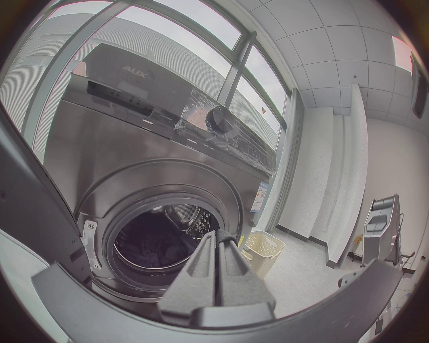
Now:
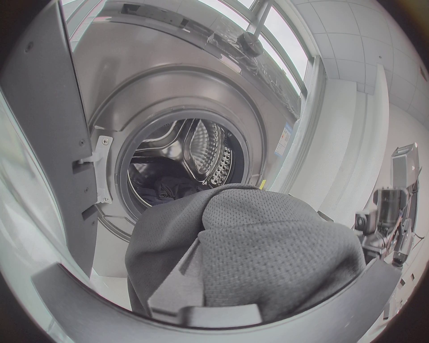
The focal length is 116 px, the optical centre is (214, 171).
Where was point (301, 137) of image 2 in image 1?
[284, 169]
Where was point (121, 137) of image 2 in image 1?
[103, 222]
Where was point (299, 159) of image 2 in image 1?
[284, 190]
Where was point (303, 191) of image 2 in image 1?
[292, 220]
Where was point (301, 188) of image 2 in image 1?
[289, 217]
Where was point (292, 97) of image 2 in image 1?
[266, 156]
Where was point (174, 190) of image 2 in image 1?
[157, 246]
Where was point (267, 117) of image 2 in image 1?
[239, 185]
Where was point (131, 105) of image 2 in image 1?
[109, 198]
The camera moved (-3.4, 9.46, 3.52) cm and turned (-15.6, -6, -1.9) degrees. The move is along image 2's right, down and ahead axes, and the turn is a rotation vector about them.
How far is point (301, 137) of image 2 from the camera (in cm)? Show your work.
In image 1: (284, 169)
Lens distortion: too large to triangulate
Depth ≈ 150.3 cm
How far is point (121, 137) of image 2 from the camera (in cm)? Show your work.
In image 1: (103, 222)
Lens distortion: too large to triangulate
Depth ≈ 14.9 cm
